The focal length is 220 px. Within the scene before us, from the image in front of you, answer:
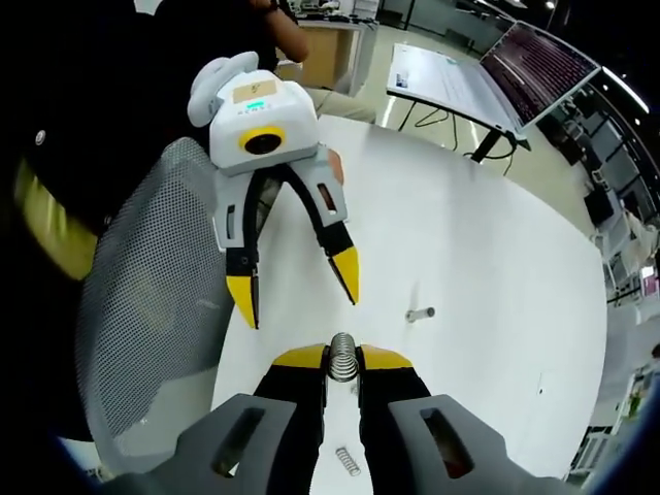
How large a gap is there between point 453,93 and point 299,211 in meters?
0.34

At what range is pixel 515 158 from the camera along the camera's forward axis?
1.73 m

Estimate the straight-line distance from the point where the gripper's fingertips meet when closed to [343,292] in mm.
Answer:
152

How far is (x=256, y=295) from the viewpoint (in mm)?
170

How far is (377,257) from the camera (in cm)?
29.9

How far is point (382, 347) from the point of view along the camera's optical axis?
0.839 feet

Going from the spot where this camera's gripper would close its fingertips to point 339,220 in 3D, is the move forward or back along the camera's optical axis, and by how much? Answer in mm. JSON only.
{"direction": "forward", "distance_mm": 43}

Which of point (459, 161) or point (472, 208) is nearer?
point (472, 208)

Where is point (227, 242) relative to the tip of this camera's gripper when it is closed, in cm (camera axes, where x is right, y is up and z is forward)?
(-9.1, 6.9, 2.9)

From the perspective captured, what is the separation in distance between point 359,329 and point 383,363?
18.1 cm

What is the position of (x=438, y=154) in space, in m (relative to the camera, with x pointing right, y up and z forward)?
(0.211, 0.206, 0.393)

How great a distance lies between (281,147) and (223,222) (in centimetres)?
7.4

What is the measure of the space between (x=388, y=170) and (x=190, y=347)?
1.348 feet

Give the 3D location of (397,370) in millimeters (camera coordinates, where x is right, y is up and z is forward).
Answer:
(25, -50, 80)

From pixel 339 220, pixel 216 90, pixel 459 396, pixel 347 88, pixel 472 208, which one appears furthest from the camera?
pixel 347 88

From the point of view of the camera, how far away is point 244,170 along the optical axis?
0.14 metres

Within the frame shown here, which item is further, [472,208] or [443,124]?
[443,124]

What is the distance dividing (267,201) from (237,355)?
23.2 cm

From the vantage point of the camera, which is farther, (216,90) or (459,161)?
(459,161)

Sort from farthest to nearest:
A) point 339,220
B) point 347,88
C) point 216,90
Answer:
point 347,88 > point 339,220 > point 216,90

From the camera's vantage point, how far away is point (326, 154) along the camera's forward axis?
0.542ft

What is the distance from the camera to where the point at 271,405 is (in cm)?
5.3

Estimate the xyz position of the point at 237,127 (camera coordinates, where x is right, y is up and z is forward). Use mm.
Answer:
(-54, 67, 94)

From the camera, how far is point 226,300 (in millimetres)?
269

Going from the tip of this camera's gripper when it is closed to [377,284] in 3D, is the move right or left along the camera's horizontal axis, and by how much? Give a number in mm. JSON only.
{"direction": "right", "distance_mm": 48}

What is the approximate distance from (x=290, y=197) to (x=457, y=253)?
278mm

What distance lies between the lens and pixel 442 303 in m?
0.28
